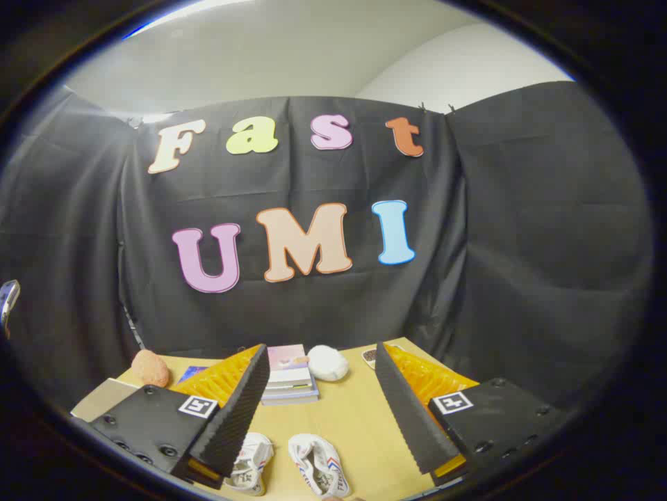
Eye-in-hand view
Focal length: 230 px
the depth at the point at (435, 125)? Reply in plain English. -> 113.9 centimetres from the camera.
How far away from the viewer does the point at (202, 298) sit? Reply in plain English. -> Roughly 86.7 centimetres from the viewpoint.
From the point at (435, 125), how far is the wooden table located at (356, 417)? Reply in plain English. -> roughly 167.5 centimetres
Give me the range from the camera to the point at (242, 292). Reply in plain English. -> 90.6 centimetres, roughly.
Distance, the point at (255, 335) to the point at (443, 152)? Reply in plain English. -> About 150.0 centimetres.
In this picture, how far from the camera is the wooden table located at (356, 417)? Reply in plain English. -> Approximately 42.6 centimetres.
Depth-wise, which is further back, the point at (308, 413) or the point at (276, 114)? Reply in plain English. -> The point at (276, 114) is the farther one.
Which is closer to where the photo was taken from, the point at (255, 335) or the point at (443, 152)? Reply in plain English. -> The point at (255, 335) is closest.
